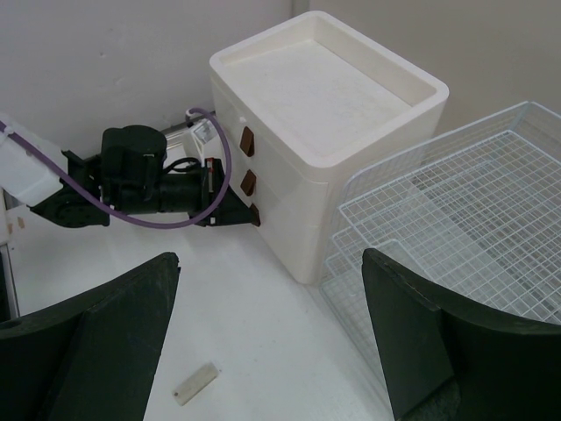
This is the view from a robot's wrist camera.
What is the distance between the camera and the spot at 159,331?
around 125 mm
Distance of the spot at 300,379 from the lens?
around 458 mm
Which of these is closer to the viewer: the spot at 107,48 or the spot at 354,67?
the spot at 354,67
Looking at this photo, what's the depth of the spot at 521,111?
around 447 mm
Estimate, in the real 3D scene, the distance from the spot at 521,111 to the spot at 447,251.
around 237 mm
